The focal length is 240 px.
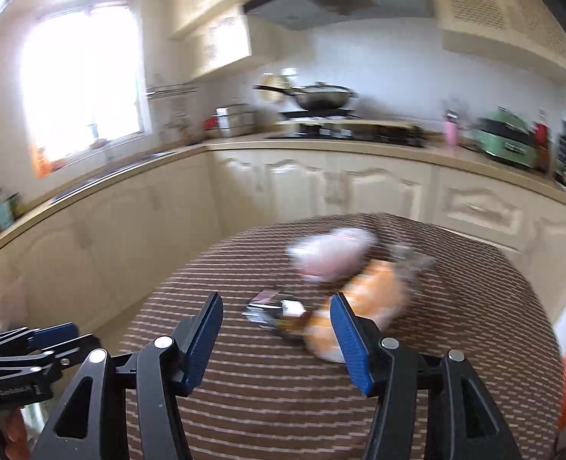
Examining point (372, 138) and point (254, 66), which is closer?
point (372, 138)

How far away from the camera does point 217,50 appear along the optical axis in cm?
126.1

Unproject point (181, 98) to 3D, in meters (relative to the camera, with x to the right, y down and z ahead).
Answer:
(-0.809, -1.076, 1.588)

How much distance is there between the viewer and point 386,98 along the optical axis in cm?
109.0

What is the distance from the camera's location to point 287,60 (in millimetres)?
1330

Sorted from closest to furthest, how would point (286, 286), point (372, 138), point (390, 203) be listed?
1. point (286, 286)
2. point (390, 203)
3. point (372, 138)

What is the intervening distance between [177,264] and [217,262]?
114.0 cm

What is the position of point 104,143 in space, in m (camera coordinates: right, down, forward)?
(-1.139, -0.576, 1.136)

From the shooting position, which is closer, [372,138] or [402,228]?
[402,228]

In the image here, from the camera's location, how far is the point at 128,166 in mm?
1163

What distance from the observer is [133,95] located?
4.483 feet

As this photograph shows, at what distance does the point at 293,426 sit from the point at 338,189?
2.908ft

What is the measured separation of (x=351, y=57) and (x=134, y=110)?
1.60 metres

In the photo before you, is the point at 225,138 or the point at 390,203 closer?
the point at 390,203

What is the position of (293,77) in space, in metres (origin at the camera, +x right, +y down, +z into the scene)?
(0.082, -1.028, 1.369)

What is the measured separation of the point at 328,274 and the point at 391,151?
0.65 m

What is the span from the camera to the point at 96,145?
1.09m

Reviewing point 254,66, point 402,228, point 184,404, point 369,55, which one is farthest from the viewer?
point 254,66

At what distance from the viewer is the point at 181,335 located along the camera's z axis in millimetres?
79

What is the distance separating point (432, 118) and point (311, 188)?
0.79m

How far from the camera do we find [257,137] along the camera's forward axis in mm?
1290

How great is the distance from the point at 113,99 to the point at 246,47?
3.527 feet

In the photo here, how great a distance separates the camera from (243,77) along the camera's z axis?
1584mm
